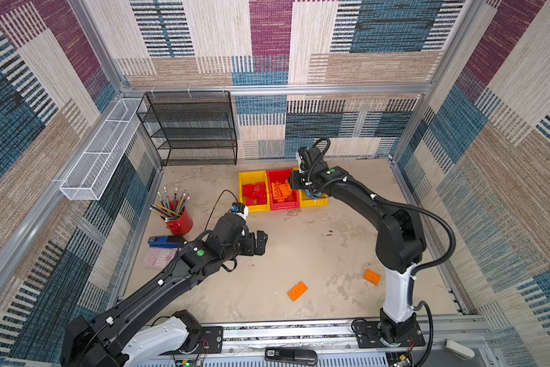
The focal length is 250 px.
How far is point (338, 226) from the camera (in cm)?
100.6
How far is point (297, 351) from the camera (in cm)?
68.1
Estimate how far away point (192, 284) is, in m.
0.507
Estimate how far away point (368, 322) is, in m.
0.771
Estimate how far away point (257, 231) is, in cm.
70.1
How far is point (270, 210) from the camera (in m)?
1.014
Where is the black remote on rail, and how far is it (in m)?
(289, 355), 0.677 m
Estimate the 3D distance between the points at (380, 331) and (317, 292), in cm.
20.9
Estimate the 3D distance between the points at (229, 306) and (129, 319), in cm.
43.6
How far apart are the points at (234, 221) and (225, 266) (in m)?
0.133
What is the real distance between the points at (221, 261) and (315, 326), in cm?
43.8
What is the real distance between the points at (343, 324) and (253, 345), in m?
0.289
